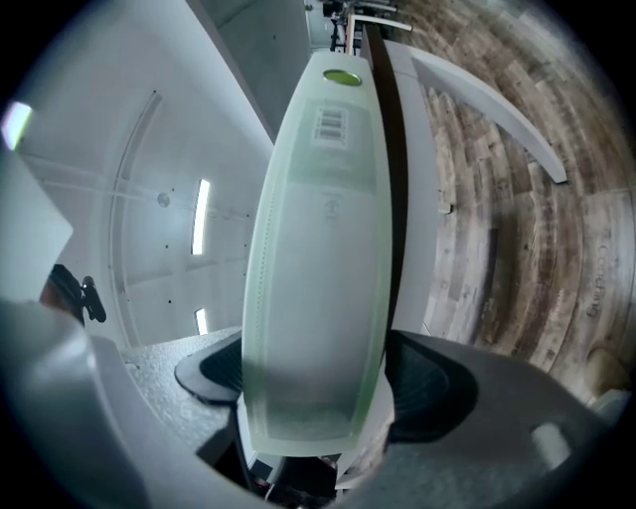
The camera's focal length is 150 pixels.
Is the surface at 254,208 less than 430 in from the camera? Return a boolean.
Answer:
True
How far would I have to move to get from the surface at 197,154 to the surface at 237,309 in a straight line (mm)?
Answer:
4768 mm.
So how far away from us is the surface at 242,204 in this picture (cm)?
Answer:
457.2 cm.
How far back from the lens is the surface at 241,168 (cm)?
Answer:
379.7 cm.
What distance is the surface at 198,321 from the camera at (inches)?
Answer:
81.7 in.
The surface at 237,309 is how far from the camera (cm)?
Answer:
478.6 cm.
